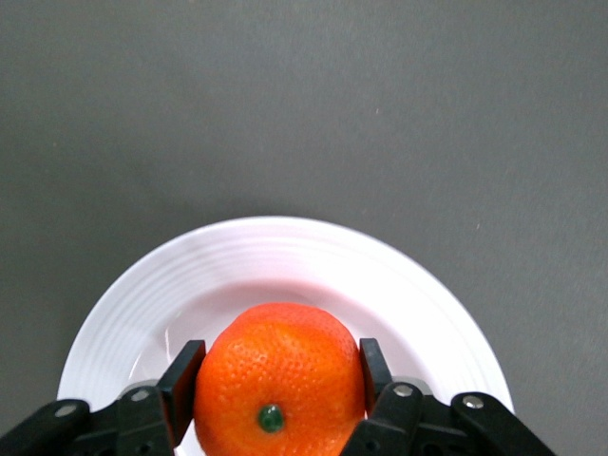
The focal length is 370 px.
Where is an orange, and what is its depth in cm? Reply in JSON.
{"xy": [279, 379], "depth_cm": 11.9}
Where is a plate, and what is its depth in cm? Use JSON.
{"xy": [184, 292], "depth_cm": 17.8}
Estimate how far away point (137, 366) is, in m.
0.18
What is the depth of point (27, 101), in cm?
21.2
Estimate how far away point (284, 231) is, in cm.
16.7
